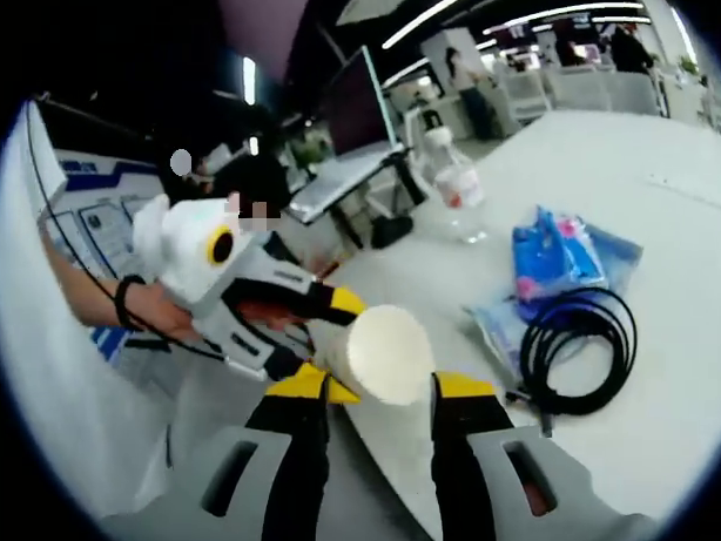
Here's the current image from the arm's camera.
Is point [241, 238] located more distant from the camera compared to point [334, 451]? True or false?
false
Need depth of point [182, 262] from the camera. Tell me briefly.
Estimated at 12.5 centimetres.
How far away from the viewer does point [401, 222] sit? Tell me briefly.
I'd say 48.4 centimetres.
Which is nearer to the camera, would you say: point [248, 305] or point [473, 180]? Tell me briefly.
The nearer one is point [248, 305].
